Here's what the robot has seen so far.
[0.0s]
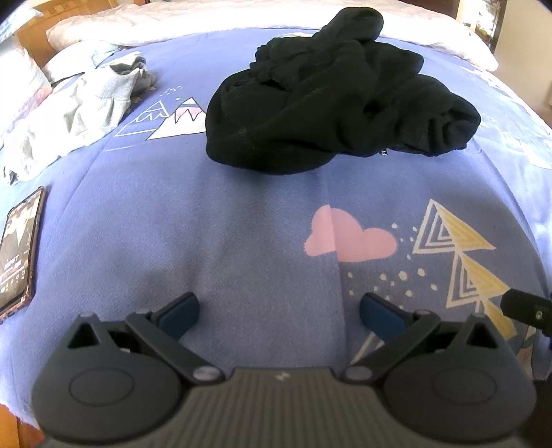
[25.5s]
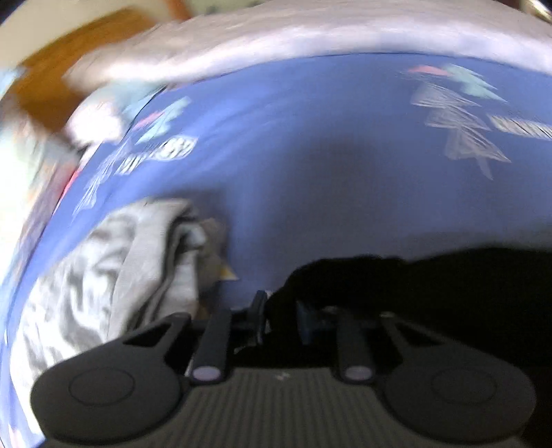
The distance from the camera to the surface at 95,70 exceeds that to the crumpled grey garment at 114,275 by 362 mm.
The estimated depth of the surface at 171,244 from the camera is 142 mm.
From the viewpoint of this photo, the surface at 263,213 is 219 mm away.
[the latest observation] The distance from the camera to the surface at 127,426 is 36 mm.
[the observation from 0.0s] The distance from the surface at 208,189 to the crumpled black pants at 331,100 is 114 mm.
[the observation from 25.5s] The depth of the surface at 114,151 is 409 mm.
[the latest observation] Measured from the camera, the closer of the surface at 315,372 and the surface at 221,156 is the surface at 315,372.
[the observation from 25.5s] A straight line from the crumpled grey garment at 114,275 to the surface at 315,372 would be 134 mm long.
